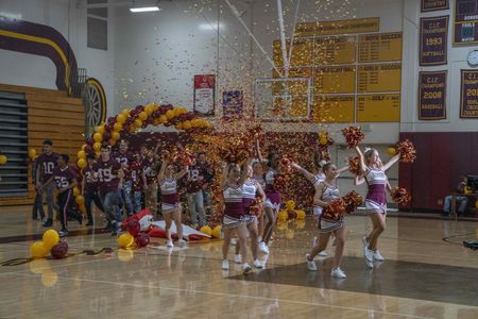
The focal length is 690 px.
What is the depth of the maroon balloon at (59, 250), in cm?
1122.7
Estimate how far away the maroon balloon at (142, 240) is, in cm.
1290.6
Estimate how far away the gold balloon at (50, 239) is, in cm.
1125.8
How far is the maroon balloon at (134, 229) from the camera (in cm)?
1303.1
